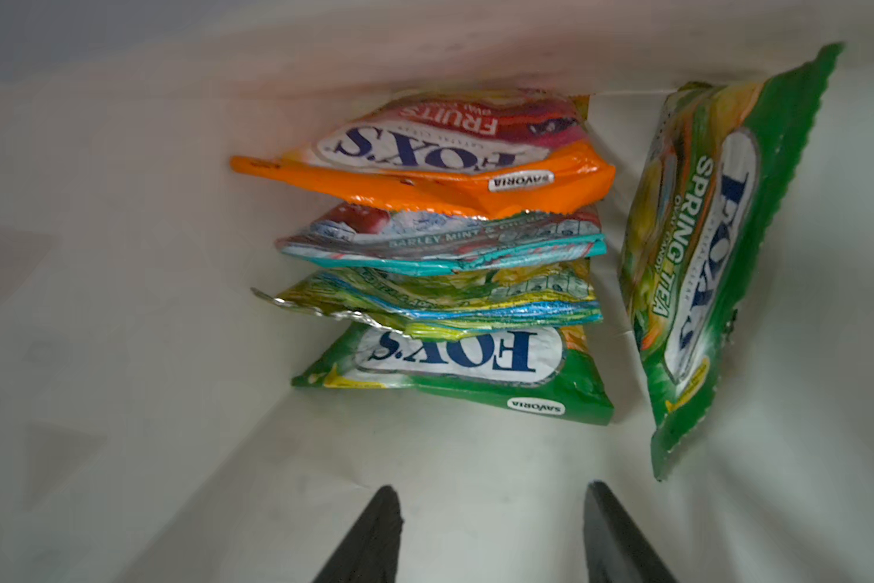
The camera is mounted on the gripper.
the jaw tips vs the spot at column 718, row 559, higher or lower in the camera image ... higher
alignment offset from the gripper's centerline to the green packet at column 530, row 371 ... right by 0.02m, then down by 0.03m
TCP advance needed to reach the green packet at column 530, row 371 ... 0.08m
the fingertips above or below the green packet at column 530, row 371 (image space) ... below
